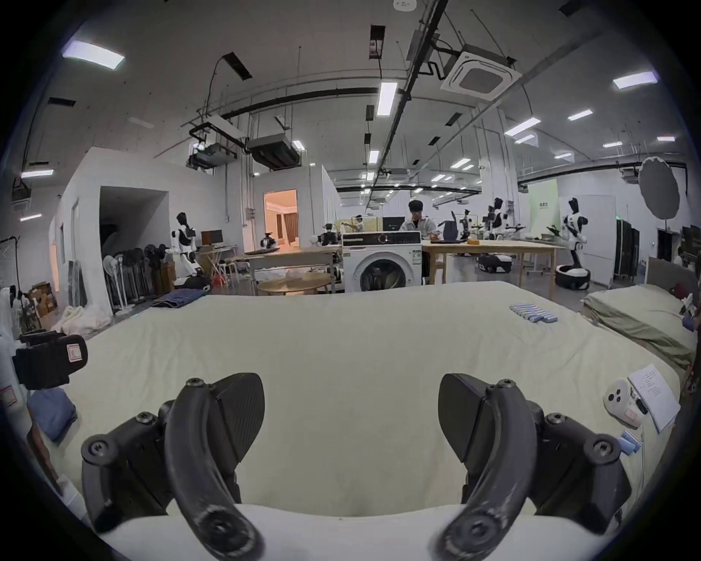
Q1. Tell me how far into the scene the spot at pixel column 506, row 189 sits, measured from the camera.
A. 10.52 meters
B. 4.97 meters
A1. B

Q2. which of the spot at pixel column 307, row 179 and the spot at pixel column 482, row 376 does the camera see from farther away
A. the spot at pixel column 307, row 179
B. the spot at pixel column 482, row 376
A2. A

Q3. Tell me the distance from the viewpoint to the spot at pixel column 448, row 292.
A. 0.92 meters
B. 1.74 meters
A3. A

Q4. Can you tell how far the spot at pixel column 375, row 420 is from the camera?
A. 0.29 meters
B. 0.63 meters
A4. A

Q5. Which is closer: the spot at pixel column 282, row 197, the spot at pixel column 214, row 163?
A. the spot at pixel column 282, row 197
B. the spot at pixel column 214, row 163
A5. B

